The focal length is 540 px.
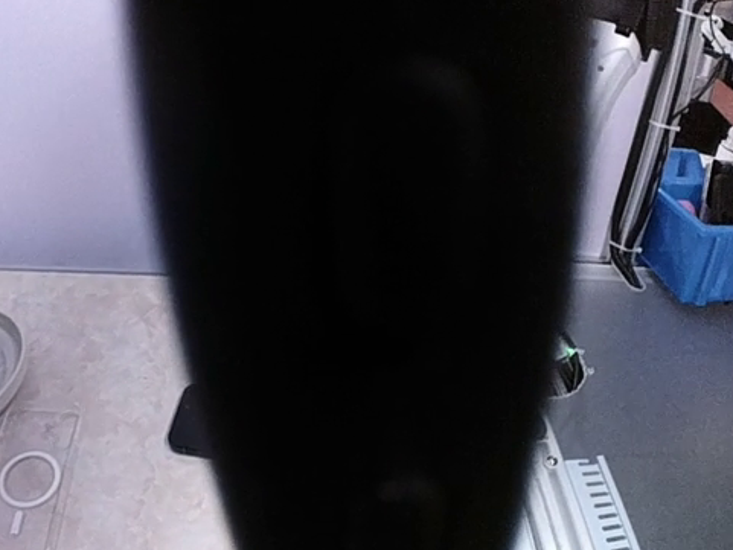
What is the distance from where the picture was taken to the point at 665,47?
540mm

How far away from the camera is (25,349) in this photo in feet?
1.42

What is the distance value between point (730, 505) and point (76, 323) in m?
0.66

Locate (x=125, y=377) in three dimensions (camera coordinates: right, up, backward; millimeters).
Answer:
(-218, -92, -450)

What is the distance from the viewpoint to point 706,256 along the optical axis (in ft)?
1.88

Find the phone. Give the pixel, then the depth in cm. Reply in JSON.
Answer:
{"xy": [191, 425], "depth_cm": 41.3}

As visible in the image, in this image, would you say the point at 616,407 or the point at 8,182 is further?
the point at 8,182

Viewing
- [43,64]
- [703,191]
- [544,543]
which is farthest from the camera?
[703,191]

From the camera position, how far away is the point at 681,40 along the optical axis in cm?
52.2

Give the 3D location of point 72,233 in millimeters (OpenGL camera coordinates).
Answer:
(-389, 57, -641)

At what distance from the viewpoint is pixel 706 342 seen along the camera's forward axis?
56.7 centimetres

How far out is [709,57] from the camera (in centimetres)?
53.4

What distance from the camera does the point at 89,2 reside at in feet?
1.59

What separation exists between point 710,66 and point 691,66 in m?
0.04

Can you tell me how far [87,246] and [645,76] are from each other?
2.455ft

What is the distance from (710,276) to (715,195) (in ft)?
0.38

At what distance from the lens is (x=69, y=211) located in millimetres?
623

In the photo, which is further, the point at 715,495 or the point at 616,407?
the point at 616,407
